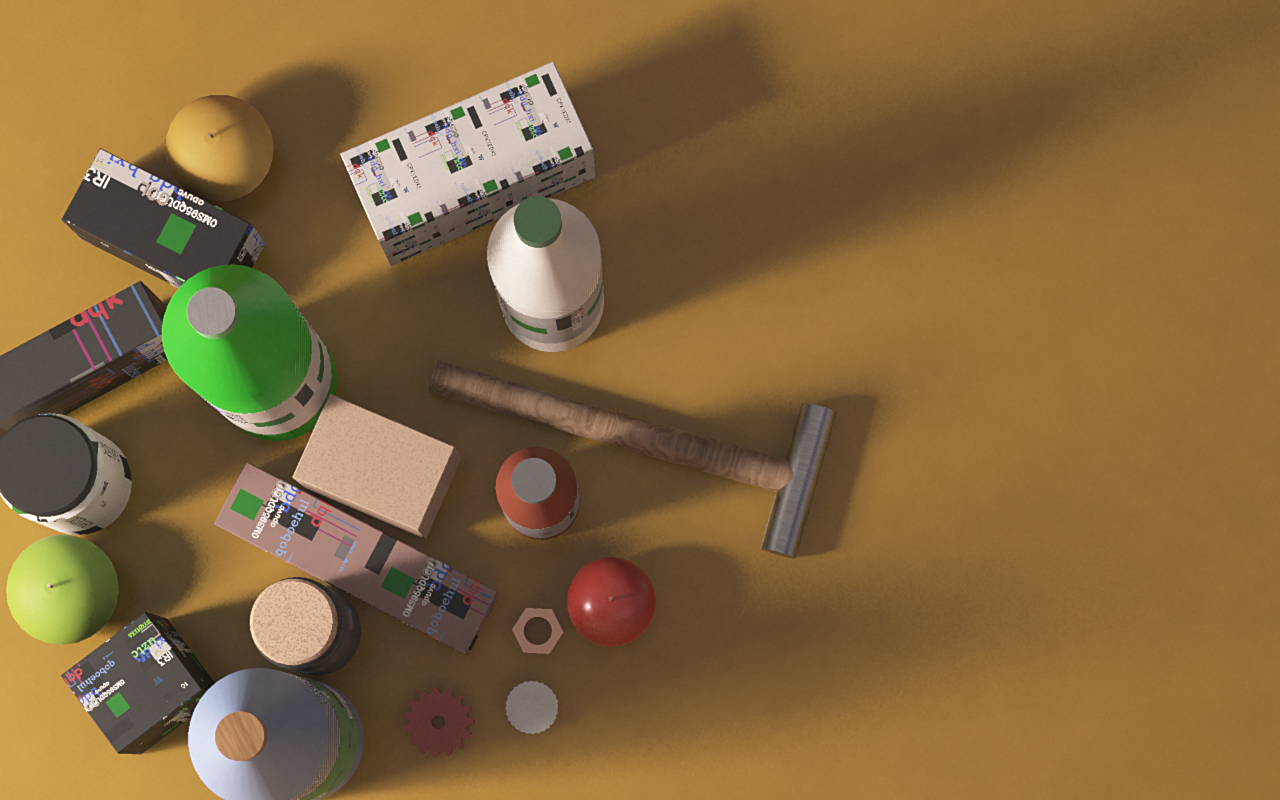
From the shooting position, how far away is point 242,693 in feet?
5.54

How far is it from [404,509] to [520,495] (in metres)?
0.12

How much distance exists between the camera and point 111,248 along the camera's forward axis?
1.94 metres

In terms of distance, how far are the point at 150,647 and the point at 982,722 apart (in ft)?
1.95

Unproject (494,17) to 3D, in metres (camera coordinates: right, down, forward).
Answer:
(-0.109, -0.286, 2.016)

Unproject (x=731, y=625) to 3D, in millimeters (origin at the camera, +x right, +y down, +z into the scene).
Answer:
(66, 163, 1956)

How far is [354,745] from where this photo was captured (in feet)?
6.18

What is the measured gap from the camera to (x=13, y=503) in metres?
1.84

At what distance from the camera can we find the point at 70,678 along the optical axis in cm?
186.0

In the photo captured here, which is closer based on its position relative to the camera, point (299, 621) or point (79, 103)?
point (299, 621)

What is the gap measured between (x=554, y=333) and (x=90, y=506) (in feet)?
1.13

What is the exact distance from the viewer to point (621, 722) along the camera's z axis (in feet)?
6.38

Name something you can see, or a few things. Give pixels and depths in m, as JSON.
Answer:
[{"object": "bottle", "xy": [249, 352], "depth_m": 1.713}, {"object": "cap", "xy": [532, 707], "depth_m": 1.932}]

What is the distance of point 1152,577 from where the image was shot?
196.0cm

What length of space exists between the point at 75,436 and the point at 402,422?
250 millimetres

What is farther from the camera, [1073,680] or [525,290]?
[1073,680]

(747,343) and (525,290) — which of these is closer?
(525,290)

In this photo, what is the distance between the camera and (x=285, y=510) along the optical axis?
192.8cm
